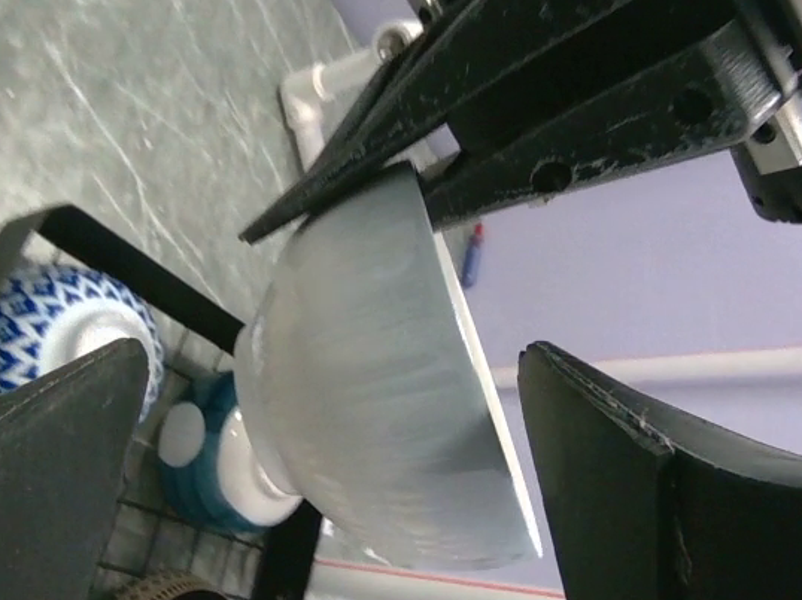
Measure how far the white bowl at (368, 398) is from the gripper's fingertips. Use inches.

0.5 inches

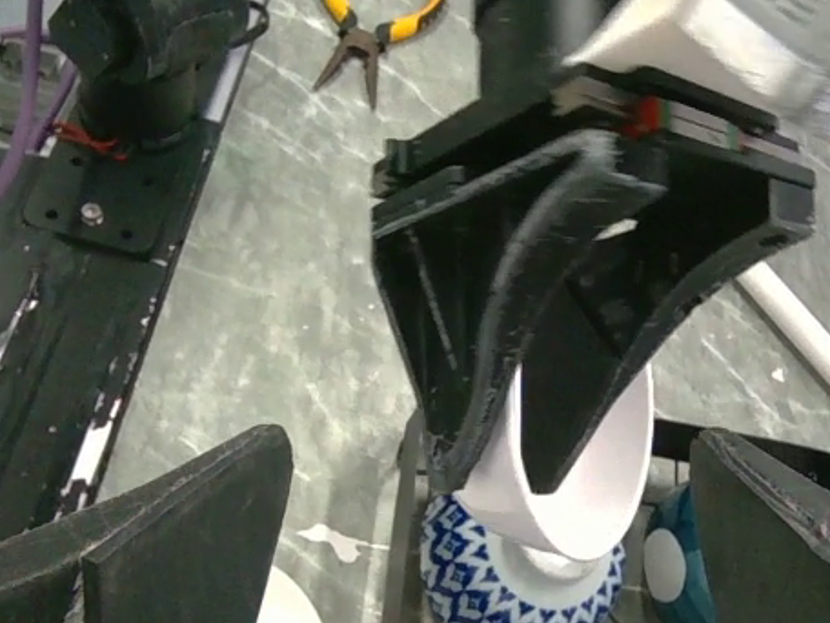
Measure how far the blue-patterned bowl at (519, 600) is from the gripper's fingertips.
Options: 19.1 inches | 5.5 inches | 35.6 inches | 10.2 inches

10.2 inches

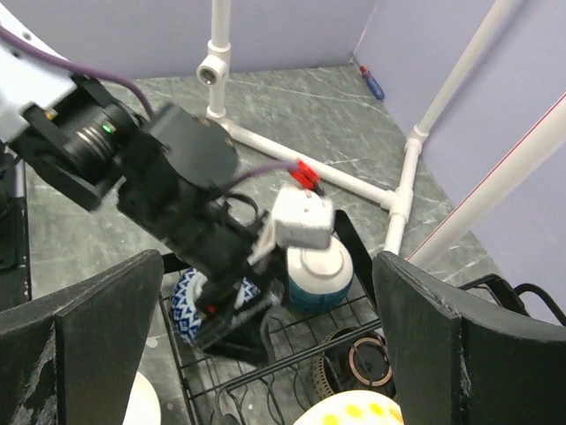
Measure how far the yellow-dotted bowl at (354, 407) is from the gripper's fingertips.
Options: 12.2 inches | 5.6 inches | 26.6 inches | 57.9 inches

5.6 inches

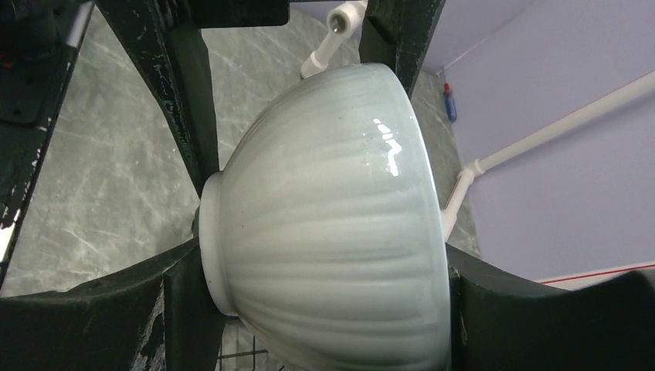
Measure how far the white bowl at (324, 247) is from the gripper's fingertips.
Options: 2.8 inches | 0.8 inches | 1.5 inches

2.8 inches

